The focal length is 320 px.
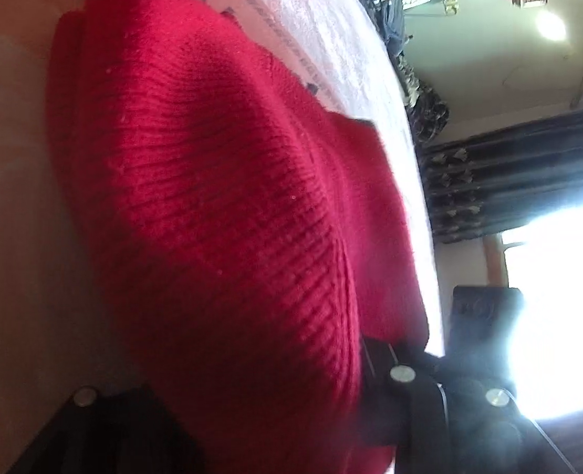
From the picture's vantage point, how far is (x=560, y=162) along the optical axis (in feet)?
6.776

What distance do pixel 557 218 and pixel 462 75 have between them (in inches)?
58.97

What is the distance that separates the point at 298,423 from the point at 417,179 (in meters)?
0.885

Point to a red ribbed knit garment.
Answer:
[211, 207]

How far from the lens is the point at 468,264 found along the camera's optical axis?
2.451 meters

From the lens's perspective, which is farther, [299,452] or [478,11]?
[478,11]

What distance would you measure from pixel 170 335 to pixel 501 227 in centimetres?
285.3

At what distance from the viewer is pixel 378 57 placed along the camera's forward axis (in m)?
0.800

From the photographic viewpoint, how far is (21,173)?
0.060 m

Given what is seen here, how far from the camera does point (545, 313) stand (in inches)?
82.50

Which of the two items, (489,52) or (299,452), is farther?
(489,52)

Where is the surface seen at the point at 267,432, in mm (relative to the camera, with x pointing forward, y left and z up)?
(72, 6, -51)

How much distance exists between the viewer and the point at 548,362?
1.986 m

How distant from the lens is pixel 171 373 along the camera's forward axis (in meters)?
0.069

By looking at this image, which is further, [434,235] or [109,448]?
[434,235]

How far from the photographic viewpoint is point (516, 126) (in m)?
2.280

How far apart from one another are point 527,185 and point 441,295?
1.237 m

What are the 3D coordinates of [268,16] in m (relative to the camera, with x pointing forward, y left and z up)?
(0.204, 0.017, 0.168)
